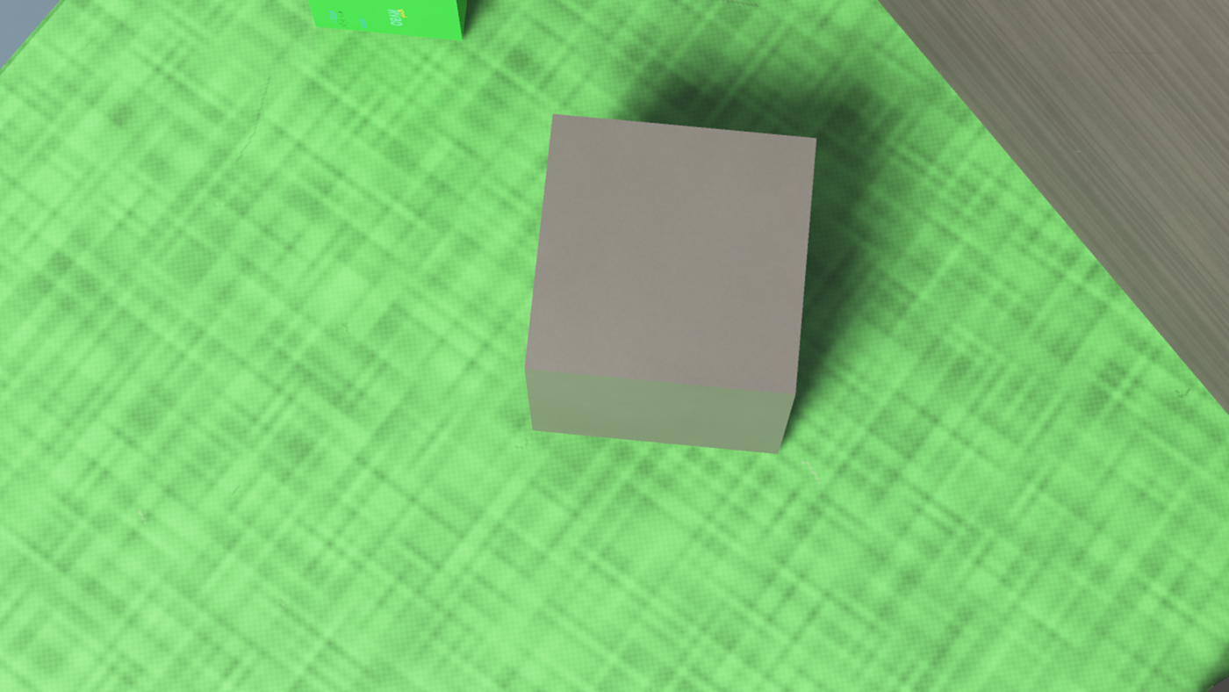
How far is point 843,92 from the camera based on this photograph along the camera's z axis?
626 mm

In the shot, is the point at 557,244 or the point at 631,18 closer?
the point at 557,244

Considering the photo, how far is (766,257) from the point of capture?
553 millimetres

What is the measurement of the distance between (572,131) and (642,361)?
5.5 centimetres

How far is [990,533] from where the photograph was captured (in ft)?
1.958

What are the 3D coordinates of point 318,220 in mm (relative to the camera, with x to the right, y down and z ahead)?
(-72, -31, 617)

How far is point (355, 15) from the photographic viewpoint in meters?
0.619

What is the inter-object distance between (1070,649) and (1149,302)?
0.278 feet

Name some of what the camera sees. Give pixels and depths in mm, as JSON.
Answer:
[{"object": "block", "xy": [669, 284], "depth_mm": 551}]

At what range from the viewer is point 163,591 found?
1.945ft

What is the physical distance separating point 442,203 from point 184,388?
7.7cm

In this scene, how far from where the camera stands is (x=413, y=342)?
60.9 centimetres

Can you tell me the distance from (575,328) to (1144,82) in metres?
0.131

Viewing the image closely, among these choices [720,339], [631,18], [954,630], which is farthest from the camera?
[631,18]

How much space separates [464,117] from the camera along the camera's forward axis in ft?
2.046

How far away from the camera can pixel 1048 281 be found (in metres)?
0.613

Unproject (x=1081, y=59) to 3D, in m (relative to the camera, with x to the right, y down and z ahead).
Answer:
(0.101, -0.062, 0.546)

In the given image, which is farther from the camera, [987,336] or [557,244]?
[987,336]
